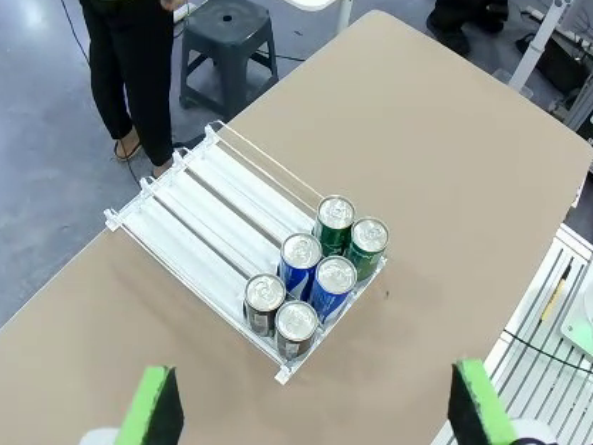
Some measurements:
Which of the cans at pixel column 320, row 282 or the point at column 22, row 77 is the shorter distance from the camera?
It's the cans at pixel column 320, row 282.
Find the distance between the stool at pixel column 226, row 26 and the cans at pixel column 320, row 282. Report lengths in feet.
4.4 ft
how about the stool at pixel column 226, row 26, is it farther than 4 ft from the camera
yes
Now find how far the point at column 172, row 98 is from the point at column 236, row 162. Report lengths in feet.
Somewhere around 4.5 ft.
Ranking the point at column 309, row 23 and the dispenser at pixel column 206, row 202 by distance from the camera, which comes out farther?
That would be the point at column 309, row 23.
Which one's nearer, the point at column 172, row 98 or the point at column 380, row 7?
Looks like the point at column 172, row 98.
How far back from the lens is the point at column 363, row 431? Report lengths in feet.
Its depth is about 2.2 ft.
